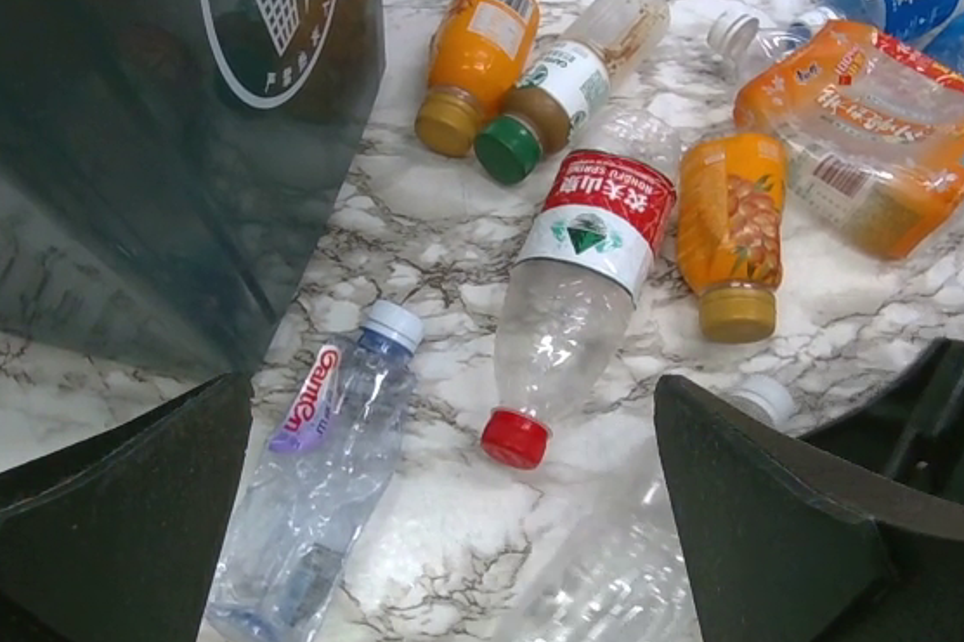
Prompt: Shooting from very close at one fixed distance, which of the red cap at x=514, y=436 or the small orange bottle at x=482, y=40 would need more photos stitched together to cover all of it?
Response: The small orange bottle.

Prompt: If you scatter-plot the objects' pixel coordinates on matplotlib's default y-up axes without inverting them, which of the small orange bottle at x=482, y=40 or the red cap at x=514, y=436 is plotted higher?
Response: The red cap.

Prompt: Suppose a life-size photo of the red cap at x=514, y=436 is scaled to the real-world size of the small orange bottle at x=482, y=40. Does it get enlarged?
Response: Yes.

